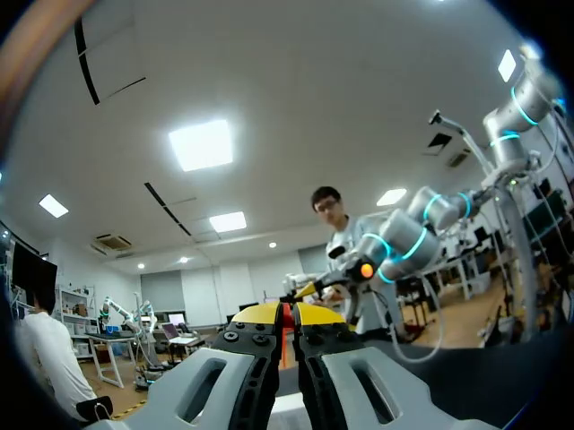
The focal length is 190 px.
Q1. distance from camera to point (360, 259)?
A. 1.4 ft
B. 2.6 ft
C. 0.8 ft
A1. A

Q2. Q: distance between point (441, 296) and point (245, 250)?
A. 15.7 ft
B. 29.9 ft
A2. A

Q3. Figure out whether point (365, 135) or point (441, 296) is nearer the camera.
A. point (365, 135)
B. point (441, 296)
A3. A

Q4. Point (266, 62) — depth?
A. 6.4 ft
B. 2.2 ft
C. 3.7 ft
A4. C

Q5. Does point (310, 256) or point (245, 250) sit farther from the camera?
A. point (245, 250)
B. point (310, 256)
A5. B

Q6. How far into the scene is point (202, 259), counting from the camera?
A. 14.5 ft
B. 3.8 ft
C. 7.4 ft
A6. A

